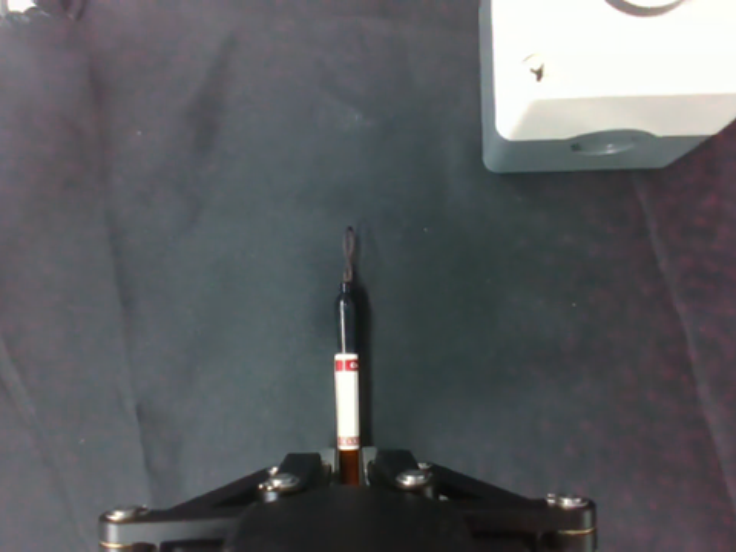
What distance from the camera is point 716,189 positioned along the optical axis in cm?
27.6

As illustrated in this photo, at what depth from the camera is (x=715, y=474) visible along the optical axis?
262mm

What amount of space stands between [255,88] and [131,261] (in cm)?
8.9

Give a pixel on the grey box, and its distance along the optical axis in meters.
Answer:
[630, 85], 0.199 meters

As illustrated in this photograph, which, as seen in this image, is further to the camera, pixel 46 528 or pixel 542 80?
pixel 46 528

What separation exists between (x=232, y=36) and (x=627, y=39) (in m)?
0.166

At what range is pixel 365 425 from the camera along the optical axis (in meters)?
0.270

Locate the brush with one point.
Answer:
(347, 368)

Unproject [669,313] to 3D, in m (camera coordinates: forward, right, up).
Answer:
(0.270, 0.116, -0.014)

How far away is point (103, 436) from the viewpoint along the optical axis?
27.4 cm

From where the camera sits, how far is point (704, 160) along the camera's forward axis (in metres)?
0.278

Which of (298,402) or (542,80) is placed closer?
(542,80)

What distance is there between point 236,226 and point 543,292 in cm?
12.6

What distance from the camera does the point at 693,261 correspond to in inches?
10.73

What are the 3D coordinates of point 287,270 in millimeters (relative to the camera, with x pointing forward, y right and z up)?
(279, -33, 2)

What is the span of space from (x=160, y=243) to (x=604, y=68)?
18.0 cm

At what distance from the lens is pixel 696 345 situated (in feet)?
0.881

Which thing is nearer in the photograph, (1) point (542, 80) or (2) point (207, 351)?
(1) point (542, 80)

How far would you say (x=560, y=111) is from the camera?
21.2cm
